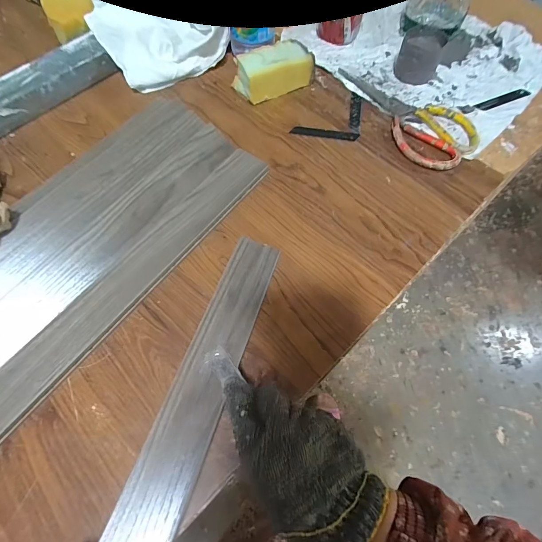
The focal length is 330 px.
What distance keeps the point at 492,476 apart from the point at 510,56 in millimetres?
1175

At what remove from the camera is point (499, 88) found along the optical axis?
0.538m

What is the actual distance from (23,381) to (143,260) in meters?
0.162

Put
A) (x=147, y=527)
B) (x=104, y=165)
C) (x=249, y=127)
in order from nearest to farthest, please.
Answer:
(x=147, y=527), (x=104, y=165), (x=249, y=127)

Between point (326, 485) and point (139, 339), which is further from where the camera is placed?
point (139, 339)

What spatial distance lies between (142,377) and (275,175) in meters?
0.297

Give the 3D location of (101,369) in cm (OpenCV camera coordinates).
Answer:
(-17.2, 10.0, 33.6)

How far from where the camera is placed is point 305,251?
0.398m

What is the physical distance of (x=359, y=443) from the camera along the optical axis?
3.524ft

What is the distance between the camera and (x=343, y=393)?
113.9 centimetres

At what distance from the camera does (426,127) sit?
491 mm

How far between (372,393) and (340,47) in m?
1.023

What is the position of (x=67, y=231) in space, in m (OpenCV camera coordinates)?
(-0.228, -0.044, 0.370)

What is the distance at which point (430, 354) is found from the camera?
121.7 cm

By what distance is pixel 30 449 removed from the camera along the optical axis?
304 millimetres

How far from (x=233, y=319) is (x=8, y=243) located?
26.2 centimetres

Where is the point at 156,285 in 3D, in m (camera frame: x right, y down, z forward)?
(-0.128, 0.017, 0.372)

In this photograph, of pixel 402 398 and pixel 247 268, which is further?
pixel 402 398

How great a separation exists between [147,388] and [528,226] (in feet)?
6.012

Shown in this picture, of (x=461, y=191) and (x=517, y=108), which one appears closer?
(x=461, y=191)

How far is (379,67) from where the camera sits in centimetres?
55.9

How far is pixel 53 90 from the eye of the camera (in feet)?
1.595

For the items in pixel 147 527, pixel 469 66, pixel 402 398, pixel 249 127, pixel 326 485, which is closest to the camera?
pixel 326 485
